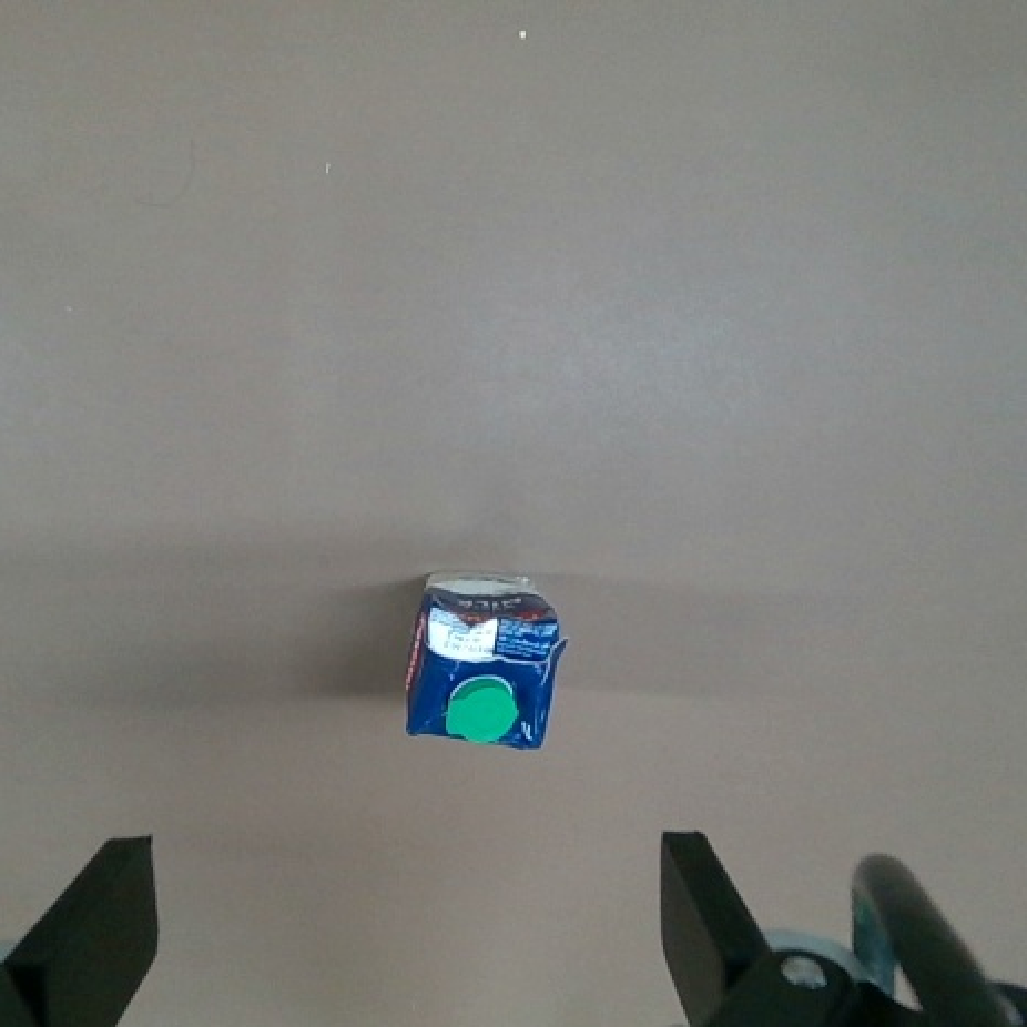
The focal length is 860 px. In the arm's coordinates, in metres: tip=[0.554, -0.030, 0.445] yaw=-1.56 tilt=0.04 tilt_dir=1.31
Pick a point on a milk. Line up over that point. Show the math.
Milk: pixel (484, 662)
Spot straight below the gripper: (468, 553)
Gap right in the image ≈ 0.012 m
Gap up in the image ≈ -0.027 m
Image right, in the arm's axes = (cos(yaw), sin(yaw)) = (cos(-1.56), sin(-1.56)) = (0.011, -1.000)
Image up, in the arm's axes = (-sin(yaw), cos(yaw)) = (1.000, 0.011)
Move = gap right × image right + gap up × image up = 0.012 × (0.011, -1.000) + (-0.027) × (1.000, 0.011) = (-0.027, -0.012) m
Target = tip + move = (0.554, -0.030) + (-0.027, -0.012) = (0.527, -0.042) m
Length of the move = √((-0.027)² + (-0.012)²) = 0.030 m
Lined up before the move (within 0.02 m)? 0.030 ≥ 0.02, so no
